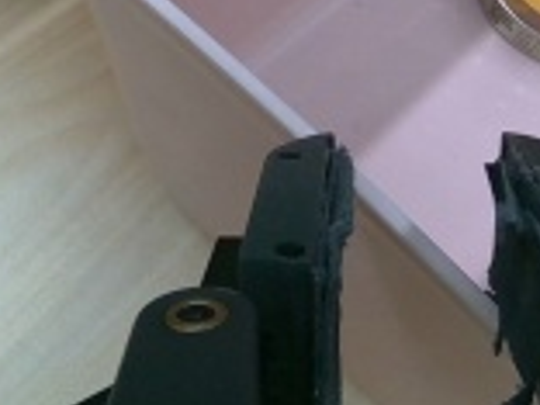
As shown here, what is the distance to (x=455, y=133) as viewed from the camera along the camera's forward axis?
0.248 metres

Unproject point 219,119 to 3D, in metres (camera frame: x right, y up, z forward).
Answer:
(-0.008, 0.014, 0.123)

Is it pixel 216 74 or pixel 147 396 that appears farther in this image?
pixel 216 74

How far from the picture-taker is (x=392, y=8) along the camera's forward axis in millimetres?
263

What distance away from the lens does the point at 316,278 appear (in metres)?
0.076

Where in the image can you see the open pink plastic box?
(195, 74)

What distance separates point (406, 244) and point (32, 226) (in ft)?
0.564

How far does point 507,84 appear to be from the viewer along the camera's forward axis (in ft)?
0.835

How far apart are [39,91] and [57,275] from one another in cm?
6.2

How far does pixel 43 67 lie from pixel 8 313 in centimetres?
8.1

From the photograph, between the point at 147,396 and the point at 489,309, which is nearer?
the point at 147,396

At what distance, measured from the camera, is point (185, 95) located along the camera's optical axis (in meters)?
0.130

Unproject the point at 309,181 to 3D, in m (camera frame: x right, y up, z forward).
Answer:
(0.005, 0.002, 0.086)

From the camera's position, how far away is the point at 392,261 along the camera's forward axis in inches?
3.85

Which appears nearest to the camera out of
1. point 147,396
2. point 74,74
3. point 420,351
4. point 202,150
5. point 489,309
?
point 147,396

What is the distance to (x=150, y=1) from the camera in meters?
0.099

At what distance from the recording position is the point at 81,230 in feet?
0.777

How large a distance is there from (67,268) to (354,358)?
0.093 m
